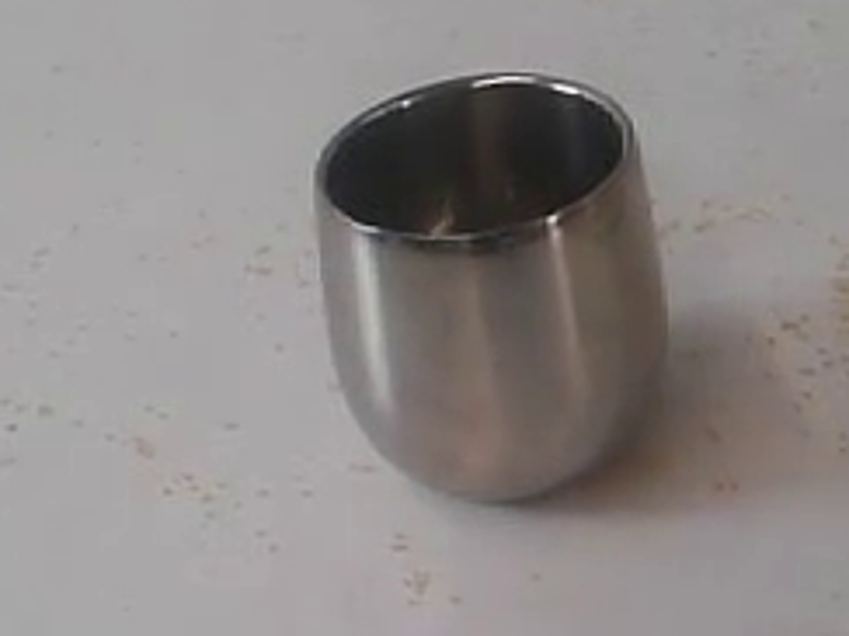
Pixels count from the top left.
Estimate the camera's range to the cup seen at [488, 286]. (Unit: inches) It's 13.0 inches away.
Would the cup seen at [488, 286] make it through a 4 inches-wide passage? Yes.
